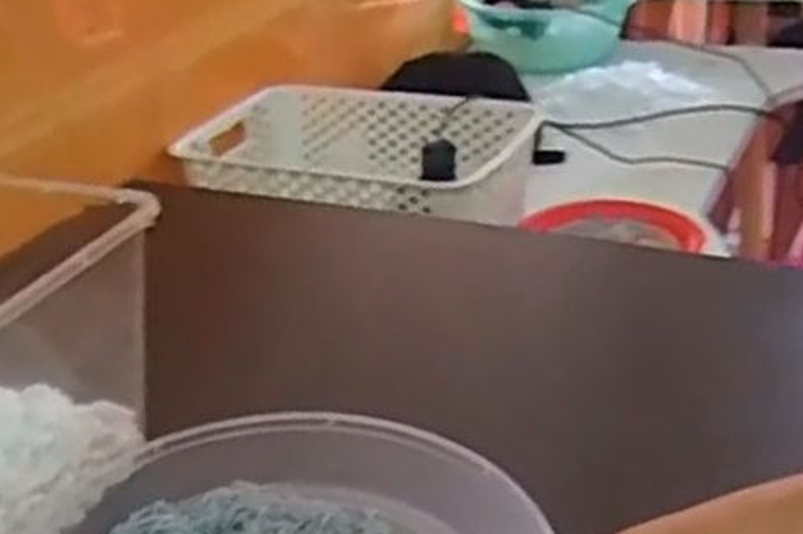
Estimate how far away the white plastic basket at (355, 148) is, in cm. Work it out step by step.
Endpoints: (170, 145), (528, 188)
Physical size ≈ 33.7 cm
Size in the image = √((528 - 170)² + (188 - 145)²) = 361 px
Focal length ≈ 1090 px
Distance = focal length × physical size / size in the image = 1090 × 33.7 / 361 = 101.8 cm
